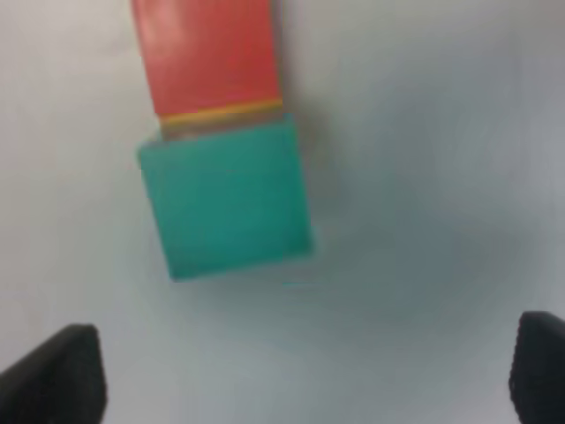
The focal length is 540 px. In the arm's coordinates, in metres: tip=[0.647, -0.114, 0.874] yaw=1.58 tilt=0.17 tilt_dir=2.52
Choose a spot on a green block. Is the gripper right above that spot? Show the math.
Green block: at (226, 193)
Where the gripper would land: (255, 218)
Gap right in the image ≈ -0.014 m
Gap up in the image ≈ 0.027 m
Image right, in the arm's axes = (cos(yaw), sin(yaw)) = (cos(1.58), sin(1.58)) = (-0.009, 1.000)
Image up, in the arm's axes = (-sin(yaw), cos(yaw)) = (-1.000, -0.009)
Move = gap right × image right + gap up × image up = -0.014 × (-0.009, 1.000) + 0.027 × (-1.000, -0.009) = (-0.027, -0.014) m
Target = tip + move = (0.647, -0.114) + (-0.027, -0.014) = (0.620, -0.128) m
Distance to move = √((-0.027)² + (-0.014)²) = 0.030 m
Lined up (within 0.02 m)? 0.030 ≥ 0.02, so no
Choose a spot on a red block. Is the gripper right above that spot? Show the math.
Red block: at (207, 49)
Where the gripper would land: (255, 218)
Gap right in the image ≈ -0.018 m
Gap up in the image ≈ 0.066 m
Image right, in the arm's axes = (cos(yaw), sin(yaw)) = (cos(1.58), sin(1.58)) = (-0.009, 1.000)
Image up, in the arm's axes = (-sin(yaw), cos(yaw)) = (-1.000, -0.009)
Move = gap right × image right + gap up × image up = -0.018 × (-0.009, 1.000) + 0.066 × (-1.000, -0.009) = (-0.066, -0.019) m
Target = tip + move = (0.647, -0.114) + (-0.066, -0.019) = (0.581, -0.133) m
Distance to move = √((-0.066)² + (-0.019)²) = 0.069 m
Lined up (within 0.02 m)? 0.069 ≥ 0.02, so no
